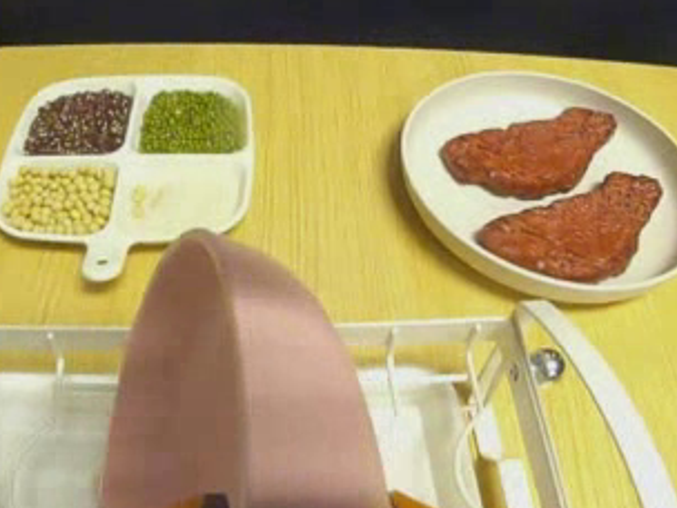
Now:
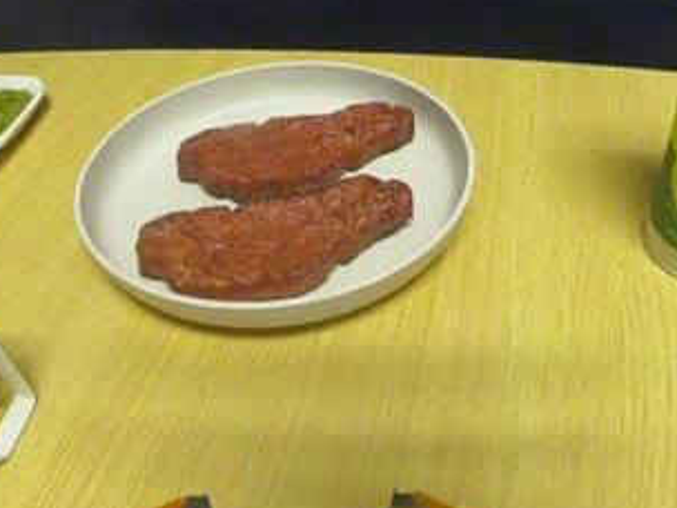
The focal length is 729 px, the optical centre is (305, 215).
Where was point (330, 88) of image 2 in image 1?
[541, 94]
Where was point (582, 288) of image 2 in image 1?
out of view
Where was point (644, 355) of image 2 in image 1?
out of view
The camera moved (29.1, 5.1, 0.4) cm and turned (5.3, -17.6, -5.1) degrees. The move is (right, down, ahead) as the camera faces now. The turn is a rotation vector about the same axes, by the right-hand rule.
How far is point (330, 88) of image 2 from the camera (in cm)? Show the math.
In image 1: (541, 94)
Lens distortion: too large to triangulate
Estimated depth ≈ 40.8 cm
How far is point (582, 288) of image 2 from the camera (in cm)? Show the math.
In image 1: out of view, so can't triangulate
Estimated depth ≈ 29.5 cm
